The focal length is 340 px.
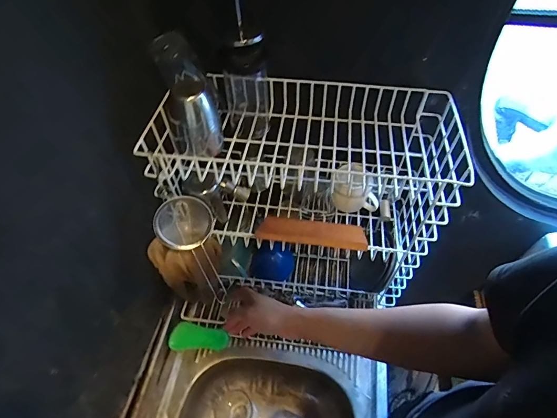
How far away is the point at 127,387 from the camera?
0.645m

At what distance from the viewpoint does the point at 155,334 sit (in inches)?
28.44

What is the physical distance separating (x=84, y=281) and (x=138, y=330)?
21.0cm

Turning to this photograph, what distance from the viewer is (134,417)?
647mm

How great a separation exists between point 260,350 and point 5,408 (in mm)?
458

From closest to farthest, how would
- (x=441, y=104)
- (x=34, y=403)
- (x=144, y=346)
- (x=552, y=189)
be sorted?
(x=34, y=403) → (x=441, y=104) → (x=144, y=346) → (x=552, y=189)

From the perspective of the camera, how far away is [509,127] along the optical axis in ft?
6.171

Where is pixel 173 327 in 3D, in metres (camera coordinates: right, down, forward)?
(-0.231, 0.263, 0.770)

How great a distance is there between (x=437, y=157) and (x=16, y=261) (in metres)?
0.630

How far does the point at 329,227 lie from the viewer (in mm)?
668

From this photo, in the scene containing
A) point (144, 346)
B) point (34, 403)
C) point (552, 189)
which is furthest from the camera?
point (552, 189)

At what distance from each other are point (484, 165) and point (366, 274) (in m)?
0.365

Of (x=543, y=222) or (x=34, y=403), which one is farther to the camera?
(x=543, y=222)

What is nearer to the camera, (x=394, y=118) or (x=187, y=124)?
(x=187, y=124)

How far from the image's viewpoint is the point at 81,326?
50.3 centimetres

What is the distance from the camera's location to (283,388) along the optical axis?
823mm

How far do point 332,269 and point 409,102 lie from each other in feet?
1.446

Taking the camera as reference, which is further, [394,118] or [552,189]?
[552,189]

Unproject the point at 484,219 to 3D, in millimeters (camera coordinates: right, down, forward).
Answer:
(535, 28, 866)

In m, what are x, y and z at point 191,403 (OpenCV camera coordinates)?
(-0.198, 0.445, 0.795)

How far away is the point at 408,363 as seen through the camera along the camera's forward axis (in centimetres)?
46.1

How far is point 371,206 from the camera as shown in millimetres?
720

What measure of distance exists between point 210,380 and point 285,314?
1.404 ft
